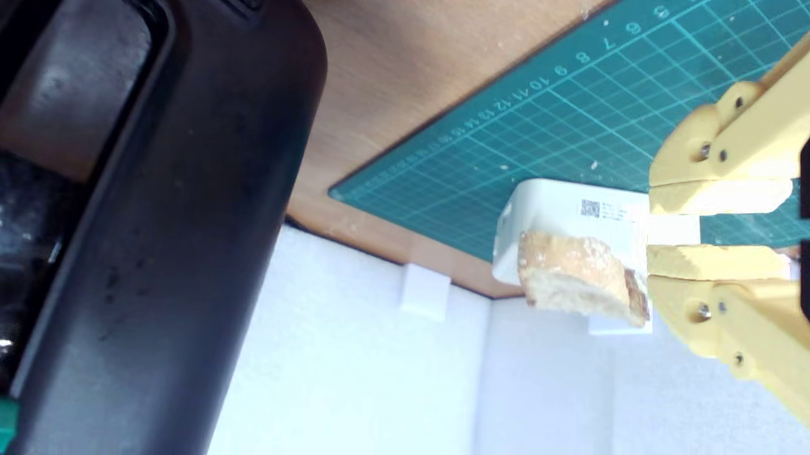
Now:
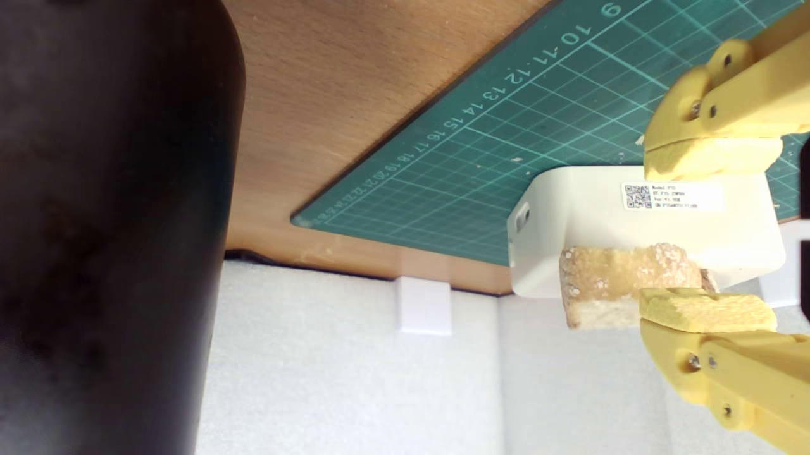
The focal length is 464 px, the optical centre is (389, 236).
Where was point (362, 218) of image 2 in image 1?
[384, 200]
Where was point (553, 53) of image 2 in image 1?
[525, 93]
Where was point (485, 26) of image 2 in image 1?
[481, 69]
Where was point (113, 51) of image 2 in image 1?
[271, 57]
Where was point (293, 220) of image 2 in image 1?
[330, 192]
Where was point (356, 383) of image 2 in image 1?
[357, 342]
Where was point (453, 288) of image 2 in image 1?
[453, 282]
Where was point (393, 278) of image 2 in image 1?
[403, 263]
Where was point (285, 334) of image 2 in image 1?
[306, 289]
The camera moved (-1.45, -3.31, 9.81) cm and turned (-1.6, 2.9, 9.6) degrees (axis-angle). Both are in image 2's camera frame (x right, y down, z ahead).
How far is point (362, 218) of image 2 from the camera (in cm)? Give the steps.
In image 1: (384, 200)
Lens distortion: small
Without the rotation = (384, 200) rotated by (1.6, -2.9, -9.6) degrees = (353, 190)
Parallax in y = 190 − 218 = -28 px
Pixels from centre = 190 − 236 = -46 px
Depth = (focal length × move down − pixels from centre × move ahead) ÷ parallax = (464 × (-3.31) − (-46) × 9.81) ÷ (-28) = (-1535.84 − (-451.26)) ÷ (-28) = -1084.58 ÷ (-28) = 38.7 cm
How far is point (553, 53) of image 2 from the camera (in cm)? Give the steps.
In image 1: (525, 93)
Lens distortion: small
Without the rotation = (525, 93) rotated by (1.6, -2.9, -9.6) degrees = (475, 62)
Parallax in x = 475 − 553 = -78 px
Pixels from centre = 475 − 389 = 86 px
Depth = (focal length × move right − pixels from centre × move ahead) ÷ parallax = (464 × (-1.45) − 86 × 9.81) ÷ (-78) = (-672.8 − 843.66) ÷ (-78) = -1516.46 ÷ (-78) = 19.4 cm
